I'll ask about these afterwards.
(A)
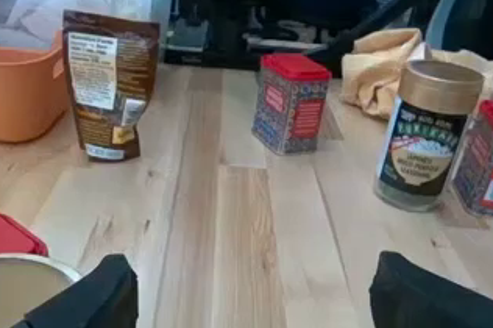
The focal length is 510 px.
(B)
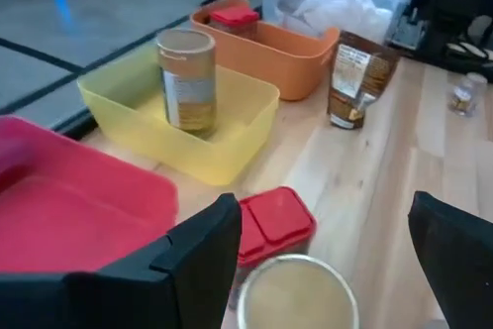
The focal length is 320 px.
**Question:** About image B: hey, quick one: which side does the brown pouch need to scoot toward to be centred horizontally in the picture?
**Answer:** left

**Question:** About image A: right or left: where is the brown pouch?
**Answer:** left

